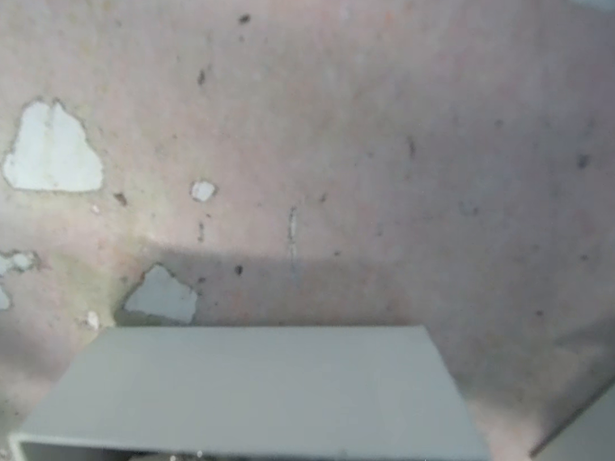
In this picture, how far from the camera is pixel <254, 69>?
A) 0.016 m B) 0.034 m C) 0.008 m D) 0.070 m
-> D
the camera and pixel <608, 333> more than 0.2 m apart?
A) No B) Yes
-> A
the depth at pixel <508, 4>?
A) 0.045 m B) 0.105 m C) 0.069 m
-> C
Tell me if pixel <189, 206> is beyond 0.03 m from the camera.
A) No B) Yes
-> B
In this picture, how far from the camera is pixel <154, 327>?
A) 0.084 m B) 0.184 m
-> A
